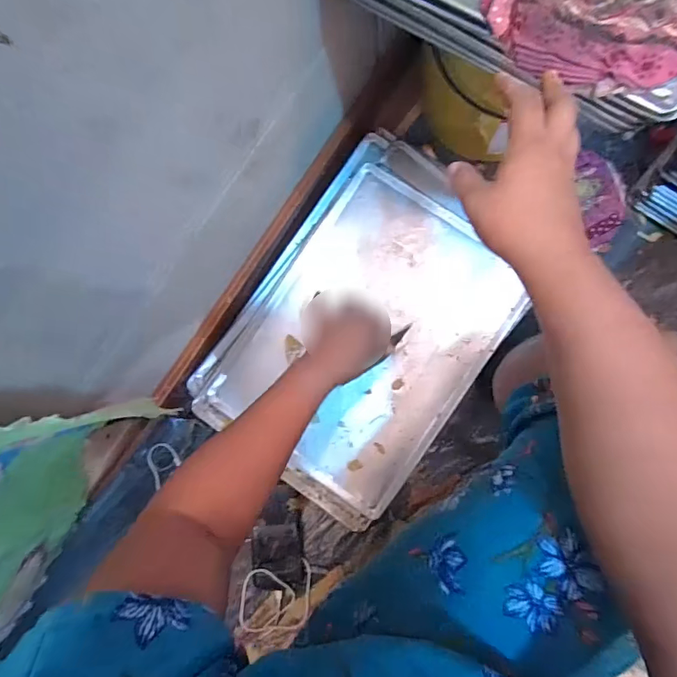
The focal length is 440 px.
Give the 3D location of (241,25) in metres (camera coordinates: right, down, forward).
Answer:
(-0.086, -0.277, 0.393)

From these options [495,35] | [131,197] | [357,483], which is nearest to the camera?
[495,35]

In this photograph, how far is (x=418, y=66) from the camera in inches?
28.89

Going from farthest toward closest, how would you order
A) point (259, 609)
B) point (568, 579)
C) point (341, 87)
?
point (259, 609)
point (341, 87)
point (568, 579)

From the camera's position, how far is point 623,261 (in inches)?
28.95

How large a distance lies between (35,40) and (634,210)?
817 millimetres

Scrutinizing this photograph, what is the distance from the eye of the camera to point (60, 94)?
302 millimetres

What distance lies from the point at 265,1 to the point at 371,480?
599 mm

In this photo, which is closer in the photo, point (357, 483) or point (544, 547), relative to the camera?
point (544, 547)

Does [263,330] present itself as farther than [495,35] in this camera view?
Yes

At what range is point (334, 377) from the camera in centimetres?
47.6

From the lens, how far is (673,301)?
0.711 metres

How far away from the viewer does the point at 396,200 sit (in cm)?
68.9

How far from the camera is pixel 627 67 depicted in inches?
13.05

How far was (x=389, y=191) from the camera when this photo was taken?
0.690m

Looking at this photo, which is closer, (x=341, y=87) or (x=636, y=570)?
(x=636, y=570)

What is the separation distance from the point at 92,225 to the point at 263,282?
33.6cm

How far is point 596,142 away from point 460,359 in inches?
17.99

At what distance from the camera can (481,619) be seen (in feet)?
0.958

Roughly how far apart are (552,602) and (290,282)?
0.541m

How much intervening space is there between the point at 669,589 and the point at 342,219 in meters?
0.609

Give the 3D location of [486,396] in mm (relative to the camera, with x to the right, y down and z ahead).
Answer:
(225, 88, 664)

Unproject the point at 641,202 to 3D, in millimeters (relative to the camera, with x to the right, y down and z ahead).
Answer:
(499, -225, 716)
